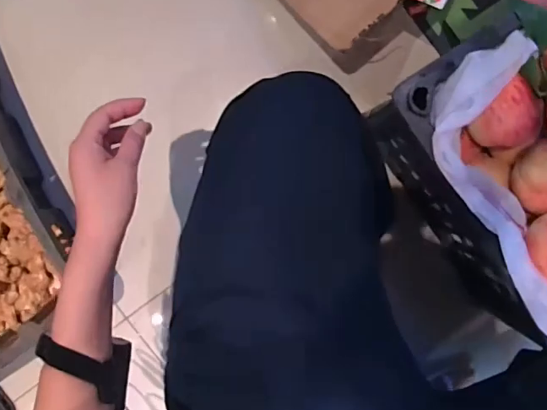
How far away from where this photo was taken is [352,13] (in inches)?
21.56

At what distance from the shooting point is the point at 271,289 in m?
0.46

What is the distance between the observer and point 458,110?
16.21 inches

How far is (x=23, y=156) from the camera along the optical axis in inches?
28.49

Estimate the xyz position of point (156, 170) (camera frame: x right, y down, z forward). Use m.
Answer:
(-0.166, -0.044, 0.722)

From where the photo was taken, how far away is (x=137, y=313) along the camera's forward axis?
740 mm

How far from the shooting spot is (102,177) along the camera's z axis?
0.40 meters

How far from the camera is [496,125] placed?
0.44 meters

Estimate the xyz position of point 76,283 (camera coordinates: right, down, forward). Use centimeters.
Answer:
(-15.6, 6.4, 38.5)

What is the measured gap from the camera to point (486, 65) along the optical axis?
406 millimetres

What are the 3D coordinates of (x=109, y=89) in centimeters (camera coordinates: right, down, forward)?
(-24.4, -15.5, 72.0)

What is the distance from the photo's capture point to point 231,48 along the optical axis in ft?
2.26
